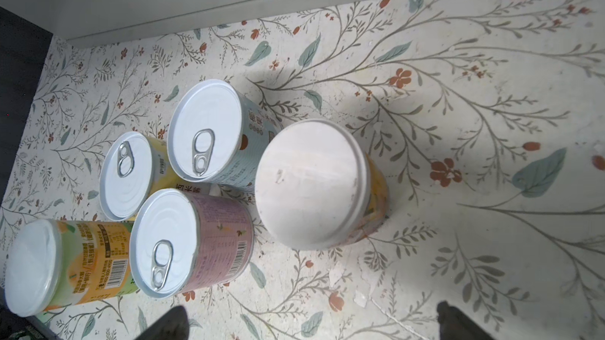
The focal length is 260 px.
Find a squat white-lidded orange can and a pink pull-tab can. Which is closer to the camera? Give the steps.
Squat white-lidded orange can: pixel (310, 185), depth ≈ 13.0 cm
Pink pull-tab can: pixel (200, 237), depth ≈ 17.7 cm
Comparison: 13.0 < 17.7
Closer to the camera: squat white-lidded orange can
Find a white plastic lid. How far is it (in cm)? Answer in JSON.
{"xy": [31, 268], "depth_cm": 21.1}
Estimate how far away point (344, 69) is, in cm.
22.0
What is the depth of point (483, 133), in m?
0.167
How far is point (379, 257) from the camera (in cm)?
18.1
